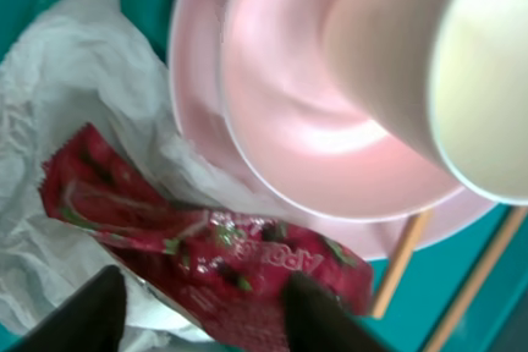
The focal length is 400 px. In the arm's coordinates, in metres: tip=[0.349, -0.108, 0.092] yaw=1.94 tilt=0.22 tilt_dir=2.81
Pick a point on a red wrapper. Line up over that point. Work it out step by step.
Red wrapper: pixel (205, 245)
Spot straight below the gripper: (179, 179)
Gap right in the image ≈ 0.007 m
Gap up in the image ≈ -0.015 m
Image right, in the arm's axes = (cos(yaw), sin(yaw)) = (cos(1.94), sin(1.94)) = (-0.361, 0.933)
Image up, in the arm's axes = (-sin(yaw), cos(yaw)) = (-0.933, -0.361)
Move = gap right × image right + gap up × image up = 0.007 × (-0.361, 0.933) + (-0.015) × (-0.933, -0.361) = (0.011, 0.012) m
New position = tip + move = (0.349, -0.108) + (0.011, 0.012) = (0.360, -0.096) m
Length of the move = √(0.011² + 0.012²) = 0.016 m
Lined up before moving (within 0.02 m)? 0.016 < 0.02, so yes
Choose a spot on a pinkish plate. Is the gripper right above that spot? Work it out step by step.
Pinkish plate: pixel (190, 59)
Spot straight below the gripper: (179, 179)
Gap right in the image ≈ 0.005 m
Gap up in the image ≈ 0.047 m
Image right, in the arm's axes = (cos(yaw), sin(yaw)) = (cos(1.94), sin(1.94)) = (-0.361, 0.933)
Image up, in the arm's axes = (-sin(yaw), cos(yaw)) = (-0.933, -0.361)
Move = gap right × image right + gap up × image up = 0.005 × (-0.361, 0.933) + 0.047 × (-0.933, -0.361) = (-0.046, -0.012) m
New position = tip + move = (0.349, -0.108) + (-0.046, -0.012) = (0.303, -0.120) m
Length of the move = √((-0.046)² + (-0.012)²) = 0.048 m
Lined up (within 0.02 m)? 0.048 ≥ 0.02, so no
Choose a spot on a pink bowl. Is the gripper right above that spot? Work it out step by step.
Pink bowl: pixel (304, 119)
Spot straight below the gripper: (179, 179)
Gap right in the image ≈ 0.060 m
Gap up in the image ≈ 0.020 m
Image right, in the arm's axes = (cos(yaw), sin(yaw)) = (cos(1.94), sin(1.94)) = (-0.361, 0.933)
Image up, in the arm's axes = (-sin(yaw), cos(yaw)) = (-0.933, -0.361)
Move = gap right × image right + gap up × image up = 0.060 × (-0.361, 0.933) + 0.020 × (-0.933, -0.361) = (-0.040, 0.049) m
New position = tip + move = (0.349, -0.108) + (-0.040, 0.049) = (0.309, -0.059) m
Length of the move = √((-0.040)² + 0.049²) = 0.063 m
Lined up (within 0.02 m)? 0.063 ≥ 0.02, so no
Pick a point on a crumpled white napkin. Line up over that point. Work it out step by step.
Crumpled white napkin: pixel (47, 108)
Spot straight below the gripper: (179, 179)
Gap right in the image ≈ -0.052 m
Gap up in the image ≈ 0.028 m
Image right, in the arm's axes = (cos(yaw), sin(yaw)) = (cos(1.94), sin(1.94)) = (-0.361, 0.933)
Image up, in the arm's axes = (-sin(yaw), cos(yaw)) = (-0.933, -0.361)
Move = gap right × image right + gap up × image up = -0.052 × (-0.361, 0.933) + 0.028 × (-0.933, -0.361) = (-0.007, -0.059) m
New position = tip + move = (0.349, -0.108) + (-0.007, -0.059) = (0.342, -0.167) m
Length of the move = √((-0.007)² + (-0.059)²) = 0.059 m
Lined up before moving (within 0.02 m)? 0.059 ≥ 0.02, so no
